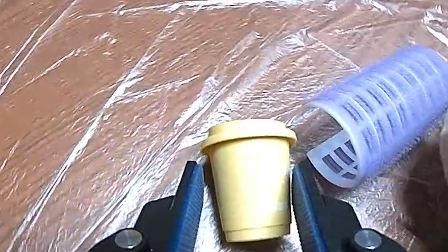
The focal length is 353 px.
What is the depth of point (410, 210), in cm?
14.3
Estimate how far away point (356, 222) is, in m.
0.09
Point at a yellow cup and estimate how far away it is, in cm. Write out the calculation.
Position in the image: (250, 178)
Edges: (248, 119), (248, 242)
Apparent size = 242 - 119 = 123 px
Physical size ≈ 4.1 cm
Depth = focal length × physical size / apparent size = 353 × 4.1 / 123 = 11.8 cm
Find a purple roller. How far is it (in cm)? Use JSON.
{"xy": [381, 126], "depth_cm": 12.1}
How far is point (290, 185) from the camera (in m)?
0.12
